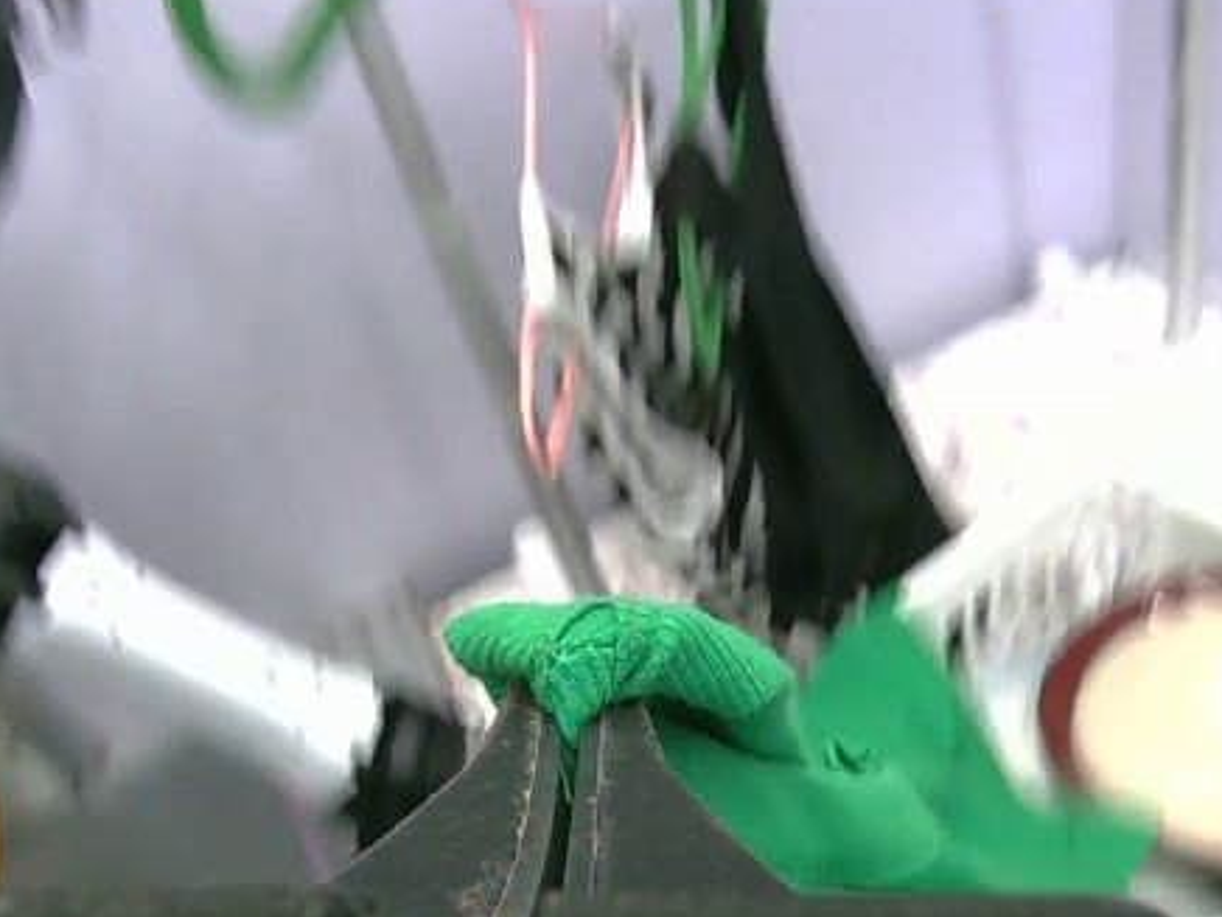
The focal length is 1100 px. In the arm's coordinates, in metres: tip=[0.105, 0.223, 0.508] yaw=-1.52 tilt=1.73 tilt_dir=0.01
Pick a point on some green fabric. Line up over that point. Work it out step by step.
Green fabric: at (634, 663)
Going straight down, the gripper lands at: (582, 698)
Gap right in the picture ≈ 0.011 m
Gap up in the picture ≈ -0.015 m (measured in the arm's xy plane; from this camera angle, the point appears above the landing spot)
Picture right, in the arm's axes = (cos(yaw), sin(yaw)) = (cos(-1.52), sin(-1.52)) = (0.051, -0.999)
Picture up, in the arm's axes = (-sin(yaw), cos(yaw)) = (0.999, 0.051)
Move = gap right · picture right + gap up · picture up = 0.011 · (0.051, -0.999) + (-0.015) · (0.999, 0.051) = (-0.014, -0.012) m
Goal = tip + move = (0.105, 0.223) + (-0.014, -0.012) = (0.091, 0.211) m
Distance to move = √((-0.014)² + (-0.012)²) = 0.018 m
Lined up before moving (within 0.02 m)? 0.018 < 0.02, so yes
